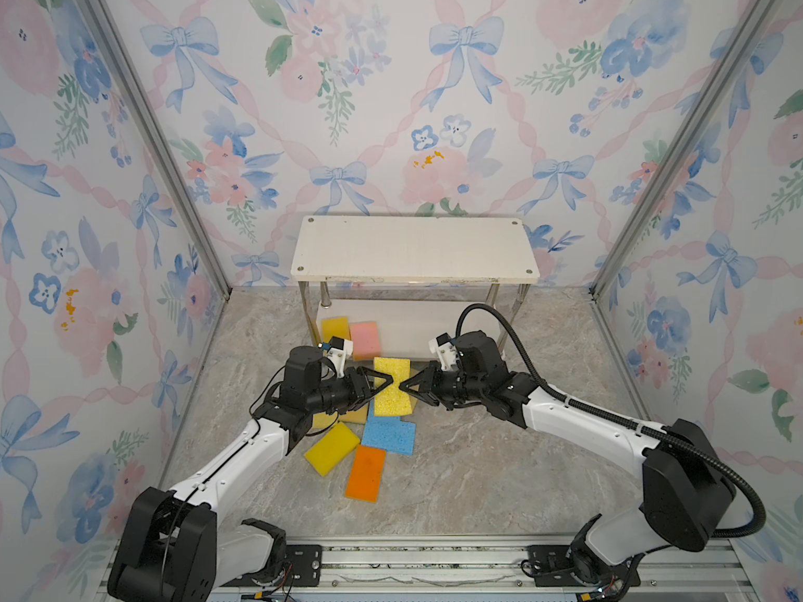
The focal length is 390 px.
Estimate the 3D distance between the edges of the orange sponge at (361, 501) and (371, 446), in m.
0.119
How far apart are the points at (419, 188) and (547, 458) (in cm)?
73.0
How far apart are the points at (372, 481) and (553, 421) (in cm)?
44.2
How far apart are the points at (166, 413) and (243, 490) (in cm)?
56.0
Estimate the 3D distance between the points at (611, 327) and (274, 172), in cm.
106.9
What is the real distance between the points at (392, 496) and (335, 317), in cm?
48.6
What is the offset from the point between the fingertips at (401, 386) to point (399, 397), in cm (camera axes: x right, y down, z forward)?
-0.4, 1.9, -1.6
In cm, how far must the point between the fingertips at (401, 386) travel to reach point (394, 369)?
4.0
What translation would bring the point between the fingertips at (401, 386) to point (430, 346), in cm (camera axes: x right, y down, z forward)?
5.9, -8.5, -0.3
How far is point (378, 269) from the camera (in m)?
0.783
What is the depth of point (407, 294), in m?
1.225
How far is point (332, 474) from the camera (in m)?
0.872
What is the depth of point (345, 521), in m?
0.810
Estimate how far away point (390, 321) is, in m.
1.065
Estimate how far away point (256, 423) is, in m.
0.584
